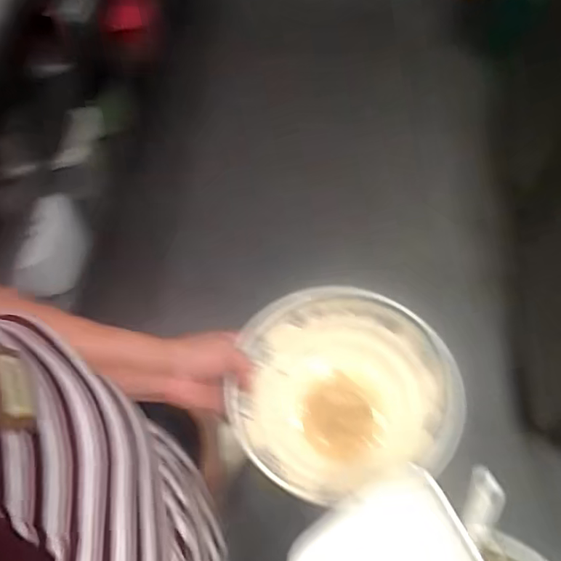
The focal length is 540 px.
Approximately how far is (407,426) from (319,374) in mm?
107

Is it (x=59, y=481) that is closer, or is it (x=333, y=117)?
(x=59, y=481)

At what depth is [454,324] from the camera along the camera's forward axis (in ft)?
4.611

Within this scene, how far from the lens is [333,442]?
55.8 cm

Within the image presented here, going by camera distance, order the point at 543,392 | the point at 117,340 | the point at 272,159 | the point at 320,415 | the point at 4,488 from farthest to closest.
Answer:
the point at 272,159 > the point at 543,392 > the point at 320,415 > the point at 117,340 > the point at 4,488

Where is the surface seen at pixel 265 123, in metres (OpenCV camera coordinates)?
(-0.049, -0.518, 1.772)

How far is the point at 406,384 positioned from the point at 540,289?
0.867 meters

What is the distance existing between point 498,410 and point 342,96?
0.986 metres

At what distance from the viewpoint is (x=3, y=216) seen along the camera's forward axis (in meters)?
1.238

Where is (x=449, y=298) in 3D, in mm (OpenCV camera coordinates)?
(440, 46, 1404)

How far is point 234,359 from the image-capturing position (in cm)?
52.7

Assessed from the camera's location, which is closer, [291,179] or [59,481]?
[59,481]

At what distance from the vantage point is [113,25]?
1815 millimetres

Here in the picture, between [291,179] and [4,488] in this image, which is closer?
[4,488]

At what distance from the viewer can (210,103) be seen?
5.763 feet

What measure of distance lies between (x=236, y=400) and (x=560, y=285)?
1.014 metres

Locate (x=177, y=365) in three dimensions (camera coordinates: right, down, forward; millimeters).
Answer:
(-94, 77, 492)

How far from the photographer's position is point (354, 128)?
153.3 cm

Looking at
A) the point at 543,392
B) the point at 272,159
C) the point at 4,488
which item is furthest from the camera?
the point at 272,159

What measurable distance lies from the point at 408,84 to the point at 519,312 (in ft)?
2.153

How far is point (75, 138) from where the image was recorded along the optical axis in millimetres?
1424

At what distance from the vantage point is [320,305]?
575mm

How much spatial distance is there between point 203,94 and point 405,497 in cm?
159.0
